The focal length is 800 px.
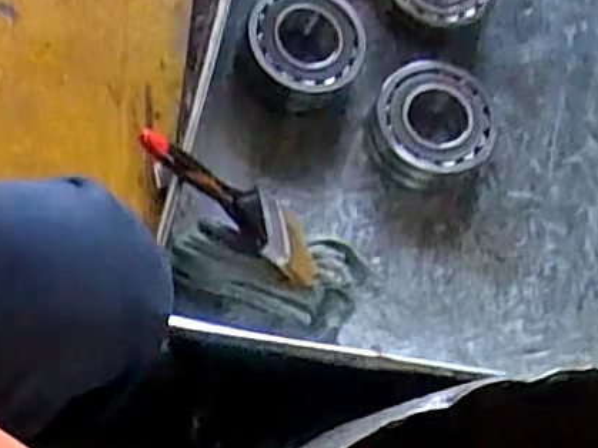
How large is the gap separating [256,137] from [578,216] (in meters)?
0.32

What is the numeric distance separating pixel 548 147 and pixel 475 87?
0.328ft

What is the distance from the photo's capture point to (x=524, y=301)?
0.75m

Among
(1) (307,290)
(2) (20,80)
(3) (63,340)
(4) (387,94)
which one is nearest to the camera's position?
(3) (63,340)

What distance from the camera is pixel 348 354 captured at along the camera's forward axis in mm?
609

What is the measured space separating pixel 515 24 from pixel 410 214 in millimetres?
237

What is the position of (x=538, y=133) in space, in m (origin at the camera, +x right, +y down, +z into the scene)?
(0.235, -0.089, 0.816)

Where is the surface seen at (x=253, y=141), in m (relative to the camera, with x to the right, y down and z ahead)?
(-0.046, -0.083, 0.810)

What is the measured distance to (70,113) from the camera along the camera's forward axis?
0.83 metres

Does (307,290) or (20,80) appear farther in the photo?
(20,80)

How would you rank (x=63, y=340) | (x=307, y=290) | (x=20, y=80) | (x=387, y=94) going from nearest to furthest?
(x=63, y=340) < (x=307, y=290) < (x=387, y=94) < (x=20, y=80)

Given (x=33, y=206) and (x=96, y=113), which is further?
(x=96, y=113)

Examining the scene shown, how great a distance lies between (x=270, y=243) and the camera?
0.66 meters

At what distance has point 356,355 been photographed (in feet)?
2.00

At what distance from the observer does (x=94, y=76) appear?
2.845 ft

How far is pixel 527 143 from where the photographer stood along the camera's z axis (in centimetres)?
81.1

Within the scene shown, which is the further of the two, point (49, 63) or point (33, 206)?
point (49, 63)

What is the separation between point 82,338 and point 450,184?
0.51 m

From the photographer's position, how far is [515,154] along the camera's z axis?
805mm

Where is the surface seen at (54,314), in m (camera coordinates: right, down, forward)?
(-0.105, 0.039, 0.339)

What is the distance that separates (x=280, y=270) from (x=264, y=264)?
0.01 metres

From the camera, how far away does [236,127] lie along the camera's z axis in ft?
2.68

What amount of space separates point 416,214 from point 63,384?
478 mm
